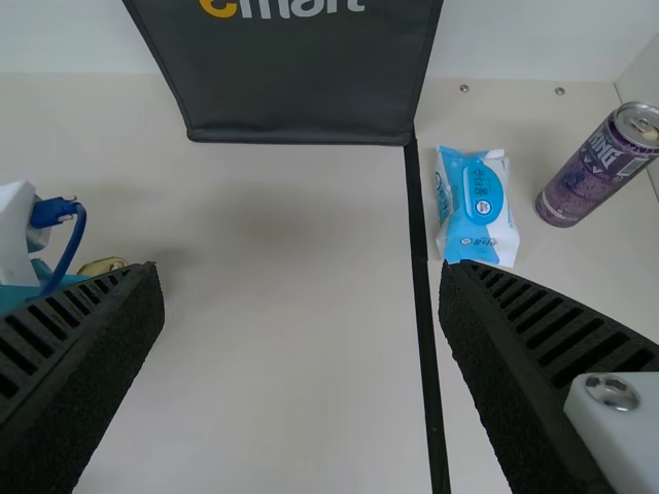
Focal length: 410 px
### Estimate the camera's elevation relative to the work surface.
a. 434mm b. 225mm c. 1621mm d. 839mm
a

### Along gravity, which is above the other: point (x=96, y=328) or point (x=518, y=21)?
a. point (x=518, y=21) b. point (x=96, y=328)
b

